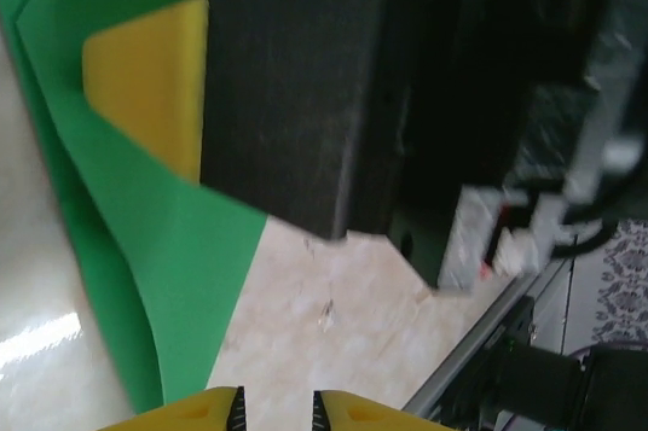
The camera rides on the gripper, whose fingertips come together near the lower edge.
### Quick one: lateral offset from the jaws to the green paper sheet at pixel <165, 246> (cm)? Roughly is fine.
left 4 cm

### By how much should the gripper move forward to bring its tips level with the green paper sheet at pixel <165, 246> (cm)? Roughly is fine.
roughly 6 cm

